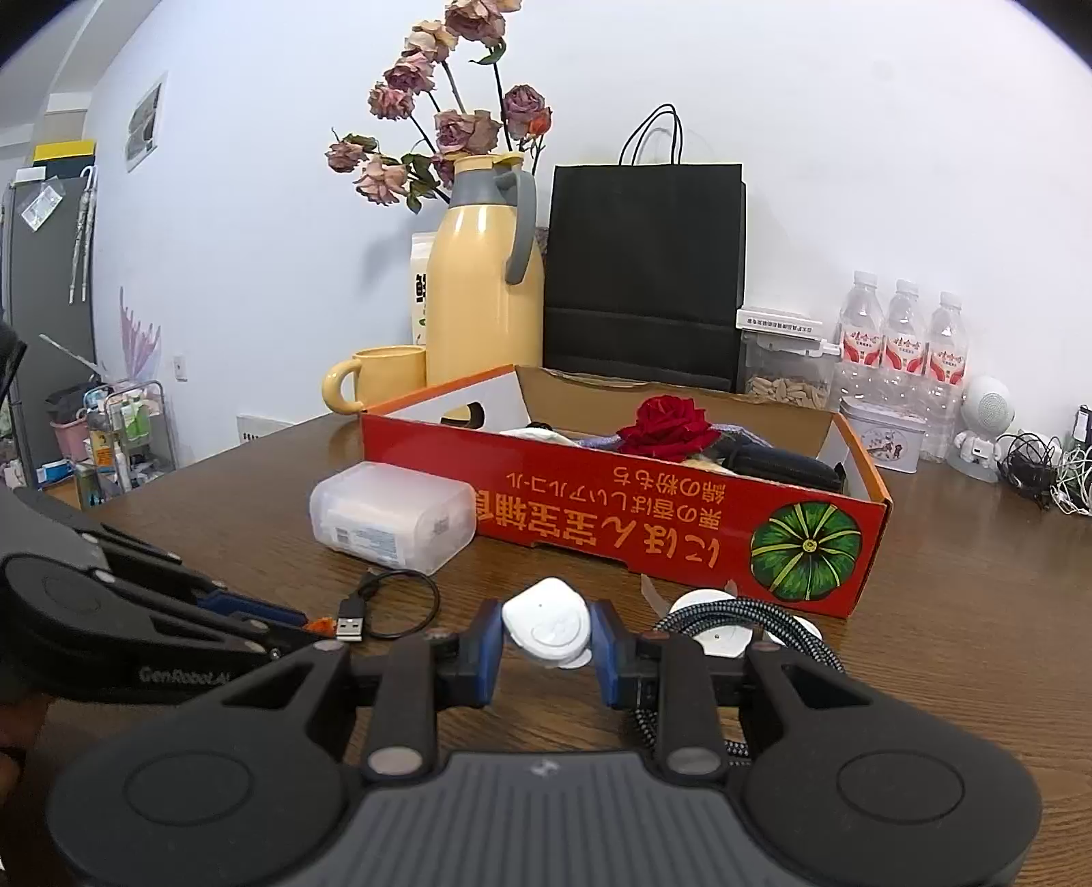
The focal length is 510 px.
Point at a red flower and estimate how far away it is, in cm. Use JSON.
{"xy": [669, 429], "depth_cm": 28.2}
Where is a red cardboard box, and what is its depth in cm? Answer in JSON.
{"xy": [790, 546], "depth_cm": 23.5}
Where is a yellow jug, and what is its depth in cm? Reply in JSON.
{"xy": [483, 309], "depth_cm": 51.6}
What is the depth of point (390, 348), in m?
0.632
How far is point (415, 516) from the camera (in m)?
0.262
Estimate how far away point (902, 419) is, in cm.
46.4
